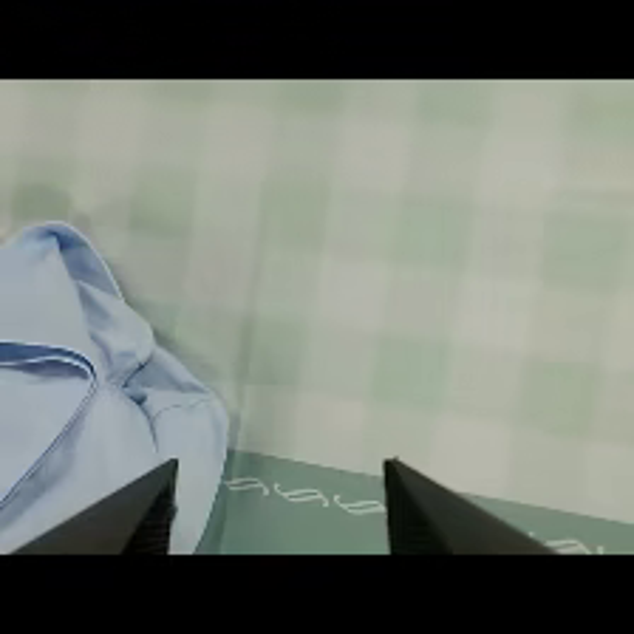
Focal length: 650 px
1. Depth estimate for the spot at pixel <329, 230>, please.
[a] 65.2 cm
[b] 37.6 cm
[b]
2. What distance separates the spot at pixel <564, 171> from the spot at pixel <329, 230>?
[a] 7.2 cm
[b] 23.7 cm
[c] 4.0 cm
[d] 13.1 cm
[d]
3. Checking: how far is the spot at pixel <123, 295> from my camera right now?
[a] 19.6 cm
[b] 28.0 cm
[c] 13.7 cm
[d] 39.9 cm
[d]
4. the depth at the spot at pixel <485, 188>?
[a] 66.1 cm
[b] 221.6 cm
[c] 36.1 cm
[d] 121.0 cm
[c]
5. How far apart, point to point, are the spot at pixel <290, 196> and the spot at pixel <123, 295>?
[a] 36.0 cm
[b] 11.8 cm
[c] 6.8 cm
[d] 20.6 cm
[b]
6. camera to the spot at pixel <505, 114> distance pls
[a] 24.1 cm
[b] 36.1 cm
[b]
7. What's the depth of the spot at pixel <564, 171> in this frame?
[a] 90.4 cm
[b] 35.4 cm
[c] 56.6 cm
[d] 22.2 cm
[b]
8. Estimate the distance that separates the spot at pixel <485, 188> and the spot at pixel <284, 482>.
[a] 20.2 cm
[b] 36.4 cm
[a]
